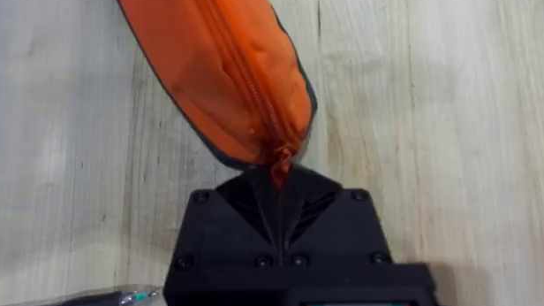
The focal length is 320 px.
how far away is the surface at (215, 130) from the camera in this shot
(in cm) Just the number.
19.8
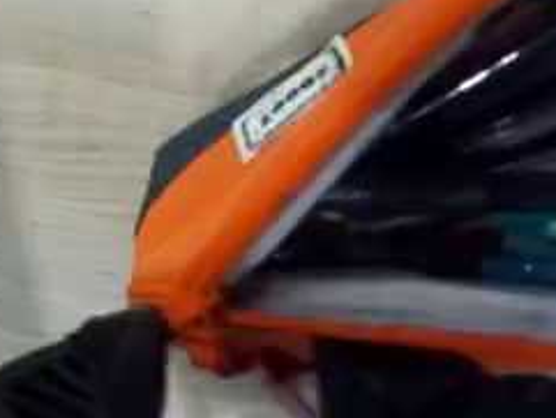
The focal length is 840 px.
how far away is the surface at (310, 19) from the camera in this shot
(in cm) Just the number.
25.7
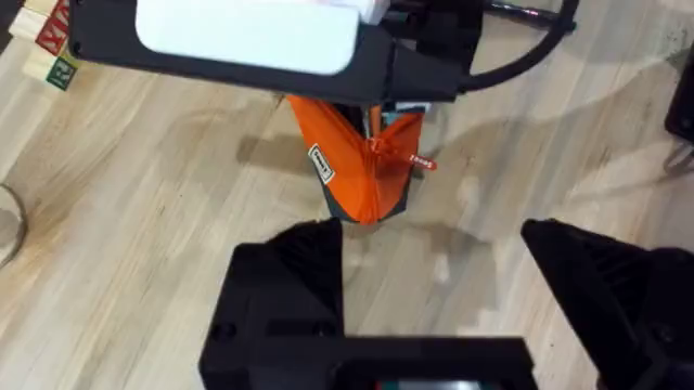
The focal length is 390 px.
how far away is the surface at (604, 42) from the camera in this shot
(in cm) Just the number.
43.7
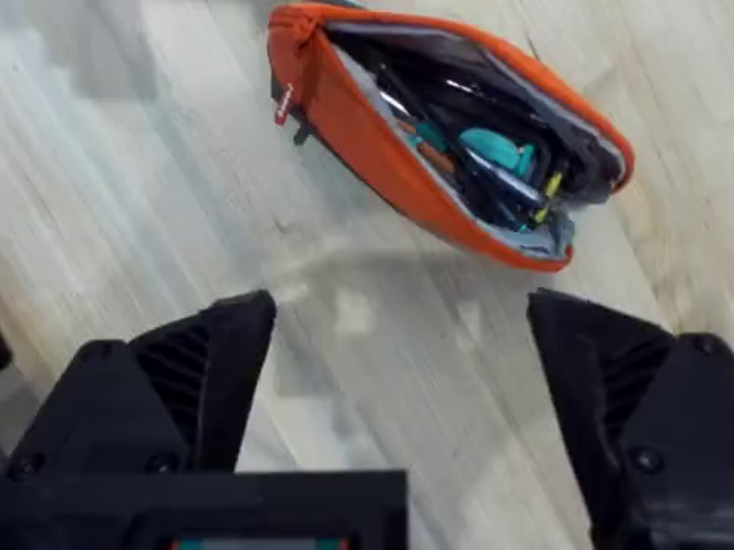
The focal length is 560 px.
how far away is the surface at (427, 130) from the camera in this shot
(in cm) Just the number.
34.1
